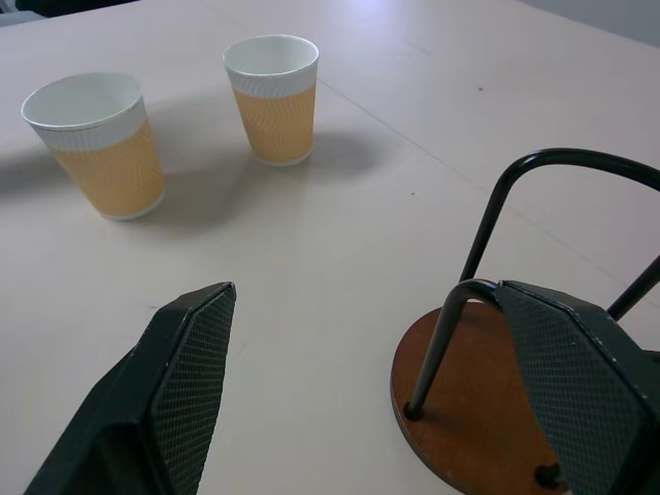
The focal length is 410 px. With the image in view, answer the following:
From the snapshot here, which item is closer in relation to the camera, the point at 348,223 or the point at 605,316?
the point at 605,316

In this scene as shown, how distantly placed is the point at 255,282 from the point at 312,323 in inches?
1.98

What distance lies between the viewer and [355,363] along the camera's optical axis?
0.229m

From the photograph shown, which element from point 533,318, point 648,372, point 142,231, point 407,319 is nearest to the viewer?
point 648,372

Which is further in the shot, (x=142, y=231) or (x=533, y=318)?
(x=142, y=231)

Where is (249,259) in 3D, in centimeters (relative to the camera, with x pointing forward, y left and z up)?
(28.2, 5.2, -0.8)

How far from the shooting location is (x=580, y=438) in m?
0.071

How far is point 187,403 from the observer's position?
7.0 centimetres

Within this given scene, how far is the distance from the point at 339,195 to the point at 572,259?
173 mm

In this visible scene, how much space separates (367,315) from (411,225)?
8.7 cm

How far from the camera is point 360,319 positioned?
0.248 metres

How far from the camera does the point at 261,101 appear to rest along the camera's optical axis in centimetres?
30.3

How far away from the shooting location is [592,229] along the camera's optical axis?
0.295 meters

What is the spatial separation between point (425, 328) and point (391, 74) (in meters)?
0.332

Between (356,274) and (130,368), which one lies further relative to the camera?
(356,274)

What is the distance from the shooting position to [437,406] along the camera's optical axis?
0.204 m

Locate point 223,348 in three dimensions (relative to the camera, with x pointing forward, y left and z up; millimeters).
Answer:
(92, 23, -23)

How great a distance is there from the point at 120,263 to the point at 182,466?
0.248 m

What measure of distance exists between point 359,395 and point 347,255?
0.099m

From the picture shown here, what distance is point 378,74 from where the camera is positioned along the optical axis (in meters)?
0.461

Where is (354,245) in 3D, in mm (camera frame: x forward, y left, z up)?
(289, -21, 1)

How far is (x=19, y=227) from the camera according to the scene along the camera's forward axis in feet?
1.004

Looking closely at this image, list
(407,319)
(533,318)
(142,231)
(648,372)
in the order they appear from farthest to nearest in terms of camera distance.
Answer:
(142,231), (407,319), (533,318), (648,372)
